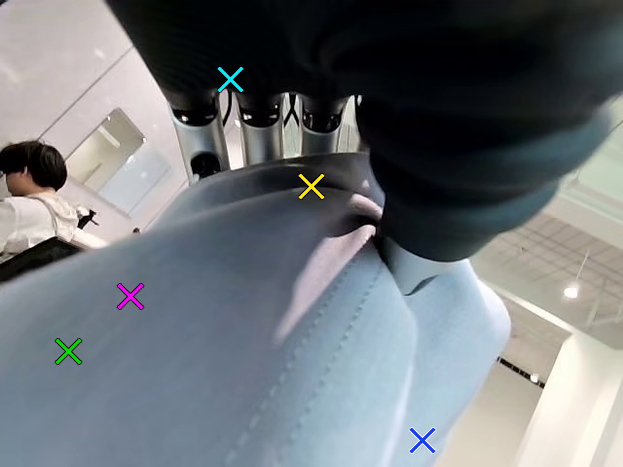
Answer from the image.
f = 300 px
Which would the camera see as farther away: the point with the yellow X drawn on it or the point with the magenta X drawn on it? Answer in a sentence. the point with the yellow X drawn on it
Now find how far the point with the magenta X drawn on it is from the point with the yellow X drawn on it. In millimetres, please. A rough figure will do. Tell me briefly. Estimated: 61 millimetres.
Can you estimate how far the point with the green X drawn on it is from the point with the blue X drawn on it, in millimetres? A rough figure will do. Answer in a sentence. The distance is about 99 millimetres.
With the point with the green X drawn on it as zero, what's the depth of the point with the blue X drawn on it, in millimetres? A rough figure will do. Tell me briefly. by 26 millimetres
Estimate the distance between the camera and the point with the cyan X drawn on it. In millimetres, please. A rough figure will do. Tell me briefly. Roughly 79 millimetres from the viewpoint.
